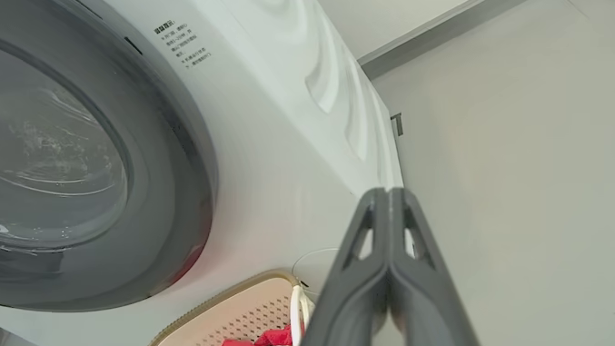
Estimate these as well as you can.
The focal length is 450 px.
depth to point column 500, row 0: 120.3 cm.
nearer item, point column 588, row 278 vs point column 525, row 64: Point column 588, row 278.
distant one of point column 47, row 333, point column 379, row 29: Point column 379, row 29.
